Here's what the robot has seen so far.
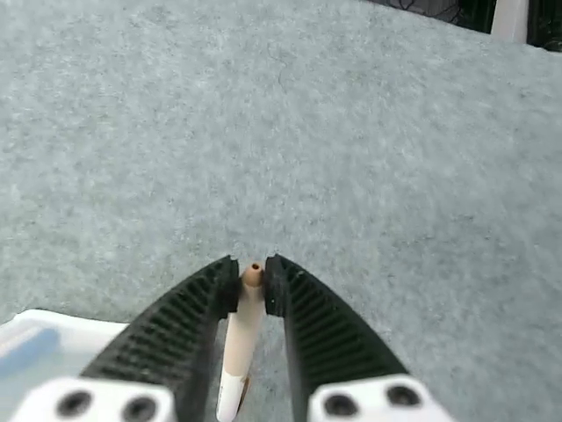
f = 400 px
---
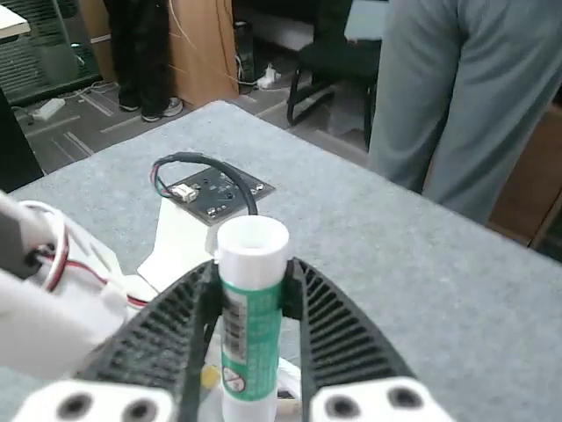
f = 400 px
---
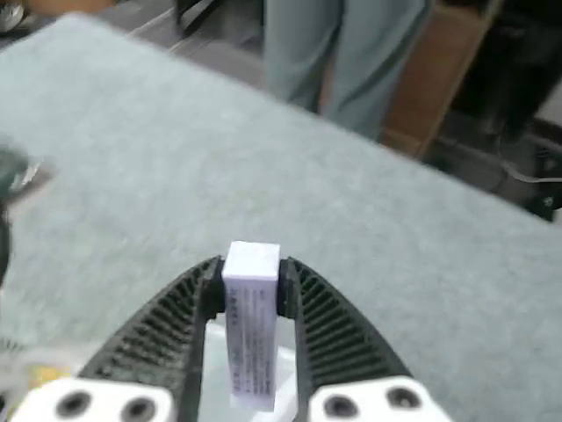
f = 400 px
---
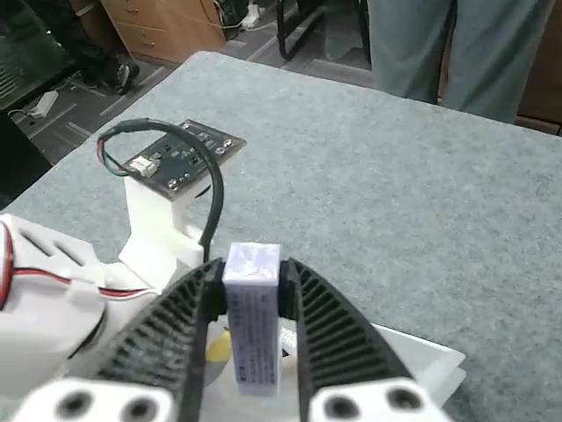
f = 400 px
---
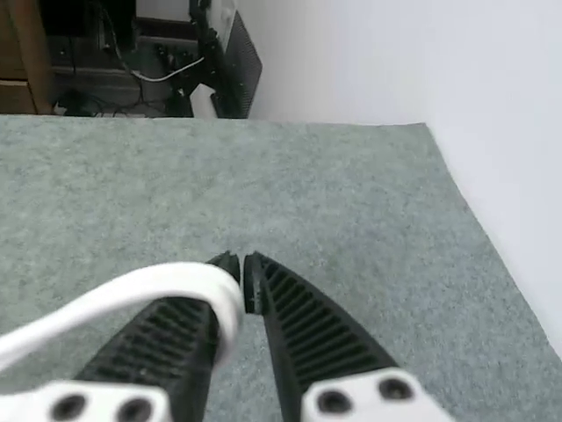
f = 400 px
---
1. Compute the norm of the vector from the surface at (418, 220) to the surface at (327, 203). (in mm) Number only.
102
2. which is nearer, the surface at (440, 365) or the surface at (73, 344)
surface at (73, 344)
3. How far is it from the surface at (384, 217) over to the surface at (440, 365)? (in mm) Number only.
146
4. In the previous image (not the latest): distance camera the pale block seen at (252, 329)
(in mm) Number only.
137
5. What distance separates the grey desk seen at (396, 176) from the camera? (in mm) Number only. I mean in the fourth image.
448
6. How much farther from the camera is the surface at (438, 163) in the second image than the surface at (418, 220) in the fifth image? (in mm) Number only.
406
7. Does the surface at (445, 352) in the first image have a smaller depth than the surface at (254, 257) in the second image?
nope
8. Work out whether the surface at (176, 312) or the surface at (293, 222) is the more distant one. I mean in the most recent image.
surface at (293, 222)
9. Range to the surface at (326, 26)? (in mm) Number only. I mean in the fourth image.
1885
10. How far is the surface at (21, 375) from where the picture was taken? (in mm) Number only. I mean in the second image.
381
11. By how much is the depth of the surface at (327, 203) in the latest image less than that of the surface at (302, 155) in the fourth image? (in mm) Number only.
101
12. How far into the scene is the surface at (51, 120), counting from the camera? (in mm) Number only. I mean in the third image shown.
501
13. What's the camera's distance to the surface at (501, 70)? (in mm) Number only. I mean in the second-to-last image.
699
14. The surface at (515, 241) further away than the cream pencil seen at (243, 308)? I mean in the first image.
yep
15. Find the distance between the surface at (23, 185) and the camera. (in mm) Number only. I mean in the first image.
301
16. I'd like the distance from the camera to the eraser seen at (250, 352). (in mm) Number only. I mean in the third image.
140
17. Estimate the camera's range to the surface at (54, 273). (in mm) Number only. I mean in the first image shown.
289
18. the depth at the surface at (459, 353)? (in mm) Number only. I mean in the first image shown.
278
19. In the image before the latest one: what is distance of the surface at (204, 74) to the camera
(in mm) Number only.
677
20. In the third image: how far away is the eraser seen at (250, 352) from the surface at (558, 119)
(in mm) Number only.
1554
